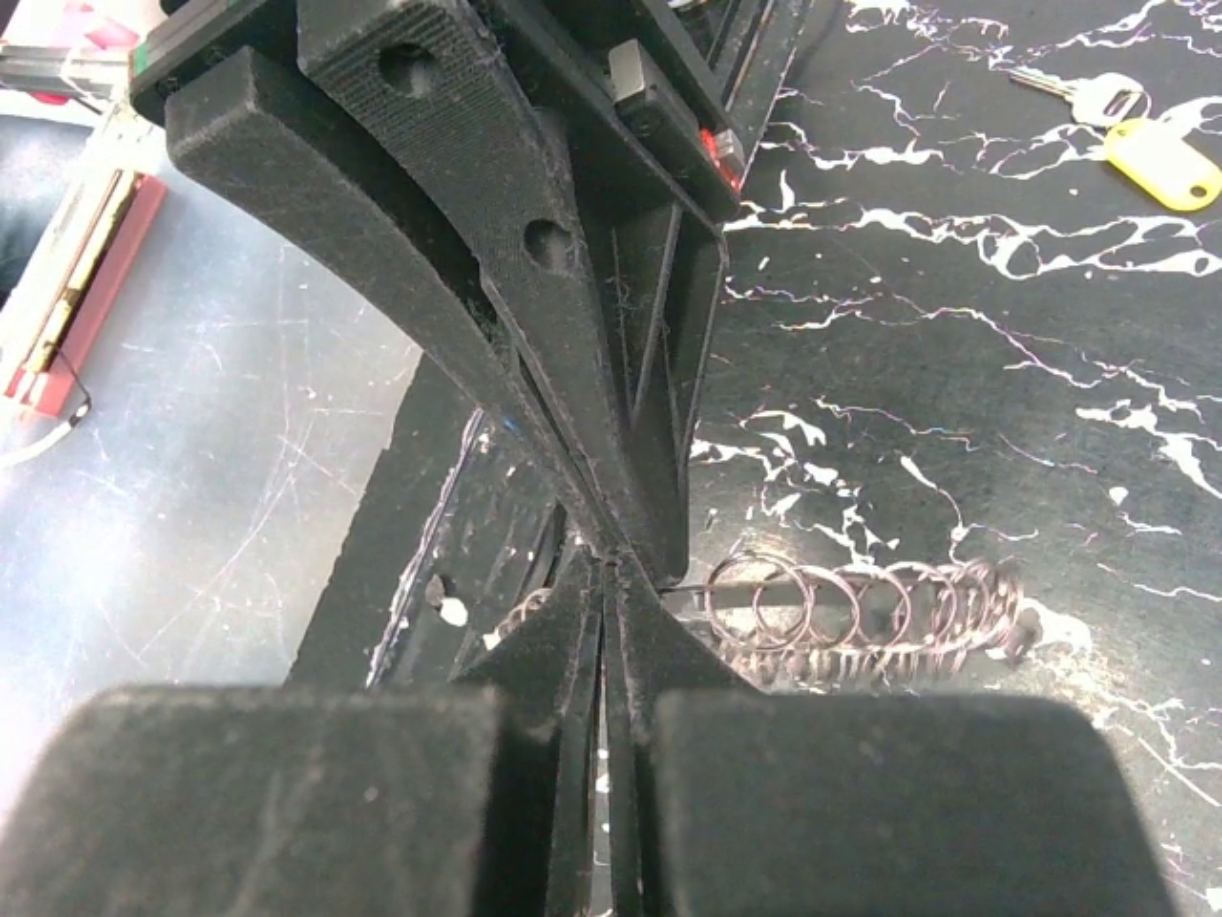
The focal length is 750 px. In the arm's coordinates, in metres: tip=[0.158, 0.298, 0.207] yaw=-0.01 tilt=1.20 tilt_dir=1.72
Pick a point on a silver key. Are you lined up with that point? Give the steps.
Silver key: pixel (1100, 100)
Going straight down, the gripper lands at: (777, 637)
Gap right in the picture ~ 0.154 m
Gap up in the picture ~ 0.221 m
Picture right, in the arm's axes = (cos(yaw), sin(yaw)) = (cos(-0.01), sin(-0.01)) = (1.000, -0.010)
Picture up, in the arm's axes = (-sin(yaw), cos(yaw)) = (0.010, 1.000)
Move = gap right * picture right + gap up * picture up = 0.154 * (1.000, -0.010) + 0.221 * (0.010, 1.000) = (0.156, 0.219) m
New position = tip + move = (0.158, 0.298) + (0.156, 0.219) = (0.314, 0.517) m
Distance to move = sqrt(0.156**2 + 0.219**2) = 0.269 m
Lined up (within 0.02 m)? 0.269 >= 0.02, so no
